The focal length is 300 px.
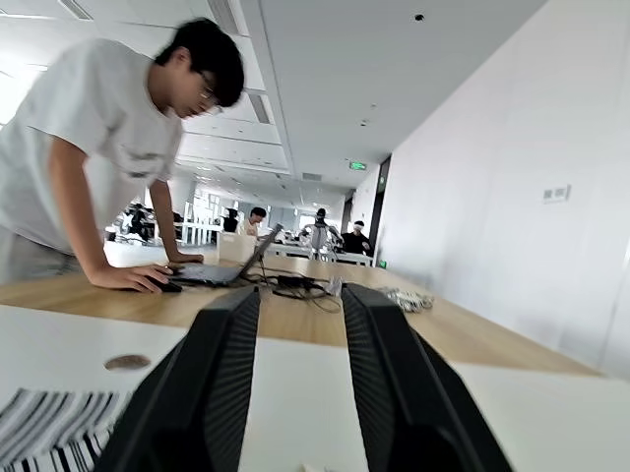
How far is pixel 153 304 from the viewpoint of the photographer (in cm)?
50.8

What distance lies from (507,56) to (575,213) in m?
1.109

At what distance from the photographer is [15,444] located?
17.6cm

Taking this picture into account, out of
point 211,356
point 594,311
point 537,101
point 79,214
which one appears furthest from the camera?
point 537,101

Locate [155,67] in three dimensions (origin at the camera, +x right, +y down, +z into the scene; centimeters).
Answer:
(-38.7, -47.0, 73.6)

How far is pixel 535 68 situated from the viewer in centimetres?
138.4

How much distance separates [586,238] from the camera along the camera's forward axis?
1.008 m

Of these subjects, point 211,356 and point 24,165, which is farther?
point 24,165

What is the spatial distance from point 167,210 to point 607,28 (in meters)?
1.637

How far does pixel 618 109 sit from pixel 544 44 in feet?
2.085

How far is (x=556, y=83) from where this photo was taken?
1250mm

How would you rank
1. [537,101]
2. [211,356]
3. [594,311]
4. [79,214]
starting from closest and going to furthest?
[211,356] < [79,214] < [594,311] < [537,101]

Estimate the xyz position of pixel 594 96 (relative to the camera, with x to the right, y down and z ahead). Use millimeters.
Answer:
(1016, -581, 1058)

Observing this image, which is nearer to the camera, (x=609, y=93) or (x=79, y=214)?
(x=79, y=214)

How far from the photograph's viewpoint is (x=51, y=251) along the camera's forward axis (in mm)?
783

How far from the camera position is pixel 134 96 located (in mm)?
713

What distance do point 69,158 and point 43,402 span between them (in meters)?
0.576

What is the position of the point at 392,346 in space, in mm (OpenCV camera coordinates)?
(17, 19, 64)

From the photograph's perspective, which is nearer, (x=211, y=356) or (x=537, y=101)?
(x=211, y=356)

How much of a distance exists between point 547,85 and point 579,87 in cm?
19.9

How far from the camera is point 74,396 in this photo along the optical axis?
0.232m

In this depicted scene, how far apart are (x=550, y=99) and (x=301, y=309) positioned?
4.829 feet

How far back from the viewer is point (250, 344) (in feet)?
0.276
